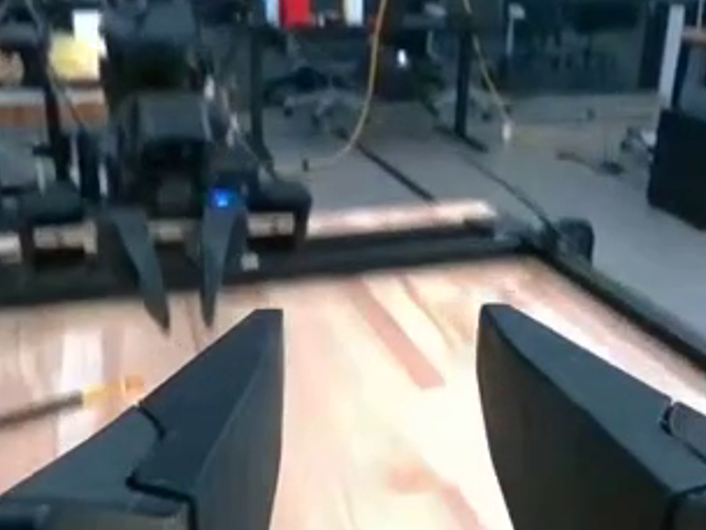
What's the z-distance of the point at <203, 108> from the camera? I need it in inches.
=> Depth: 18.2 in.
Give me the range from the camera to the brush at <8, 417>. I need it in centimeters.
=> Roughly 48.7 cm.
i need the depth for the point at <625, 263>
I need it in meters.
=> 2.995 m from the camera.
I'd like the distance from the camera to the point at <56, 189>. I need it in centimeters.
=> The camera is 45.7 cm from the point at <56, 189>.
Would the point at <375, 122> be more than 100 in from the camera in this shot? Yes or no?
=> yes
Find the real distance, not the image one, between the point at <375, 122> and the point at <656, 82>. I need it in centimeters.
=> It comes to 206.3 cm.
